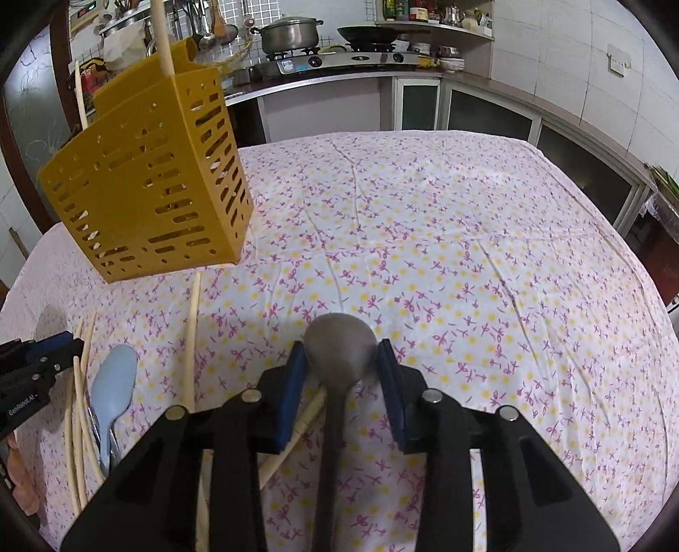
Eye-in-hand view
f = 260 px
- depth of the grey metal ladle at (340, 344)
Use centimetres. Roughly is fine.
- About 11 cm.
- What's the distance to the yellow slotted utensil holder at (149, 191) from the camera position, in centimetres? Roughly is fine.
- It's roughly 12 cm from the lens.
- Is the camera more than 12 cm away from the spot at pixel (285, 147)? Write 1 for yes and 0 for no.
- 1
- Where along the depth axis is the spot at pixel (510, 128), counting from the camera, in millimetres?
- 808 mm from the camera.
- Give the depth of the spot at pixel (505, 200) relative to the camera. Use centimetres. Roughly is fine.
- Depth: 20 cm.
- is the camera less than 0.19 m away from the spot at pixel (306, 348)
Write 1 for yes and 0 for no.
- 1
